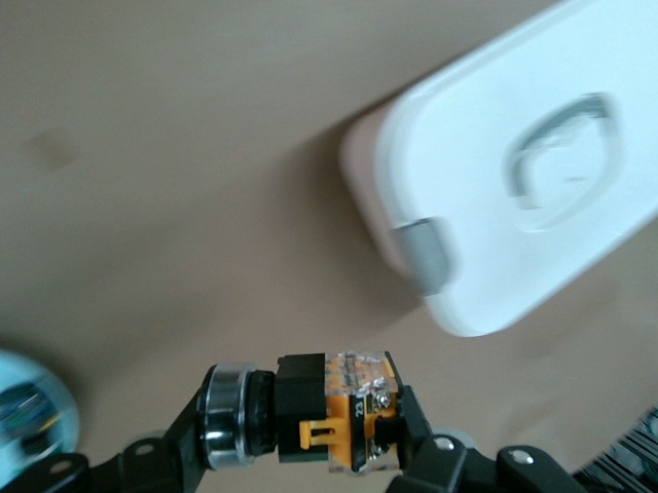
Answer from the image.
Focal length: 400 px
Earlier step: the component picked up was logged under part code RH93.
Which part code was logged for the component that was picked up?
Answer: The logged part code was RH93.
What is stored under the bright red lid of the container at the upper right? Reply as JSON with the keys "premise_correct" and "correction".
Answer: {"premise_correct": false, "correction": "The lid is white, not red, and it is closed, so the contents can't be seen."}
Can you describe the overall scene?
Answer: A closed box with a white lid and grey fittings sits on a plain beige surface at the upper right. Along the bottom, black gripper parts appear beside an orange, black and clear electrical component with a shiny metal ring. A round light-blue item with something in it is partly visible at the lower left.
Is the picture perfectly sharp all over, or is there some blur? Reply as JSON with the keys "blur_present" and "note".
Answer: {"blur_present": true, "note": "The picture is somewhat soft, with visible blur around the grey details on the lid."}
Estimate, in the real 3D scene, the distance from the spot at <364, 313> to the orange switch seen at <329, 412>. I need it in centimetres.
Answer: That's roughly 37.2 cm.
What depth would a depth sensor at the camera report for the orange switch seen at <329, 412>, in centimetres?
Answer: Around 12.8 cm.
